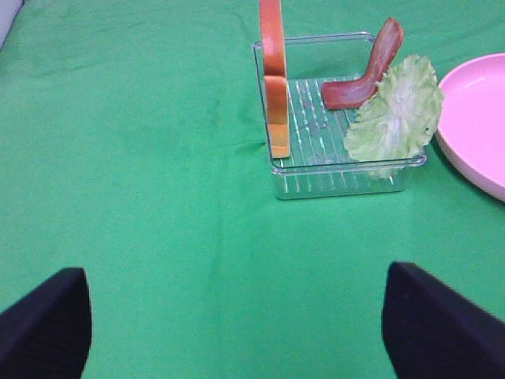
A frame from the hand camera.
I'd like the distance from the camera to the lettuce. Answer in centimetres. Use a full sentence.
The lettuce is at a depth of 45.4 centimeters.

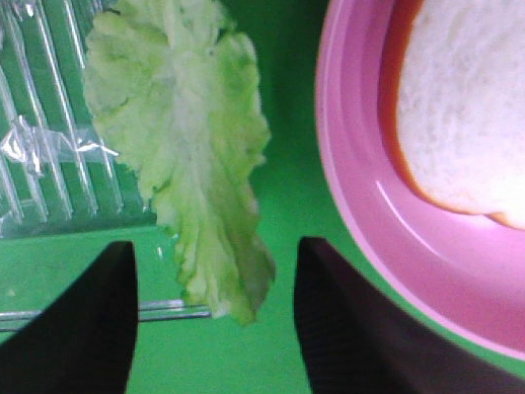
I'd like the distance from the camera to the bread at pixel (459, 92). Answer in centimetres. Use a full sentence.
The bread at pixel (459, 92) is at a depth of 15.4 centimeters.

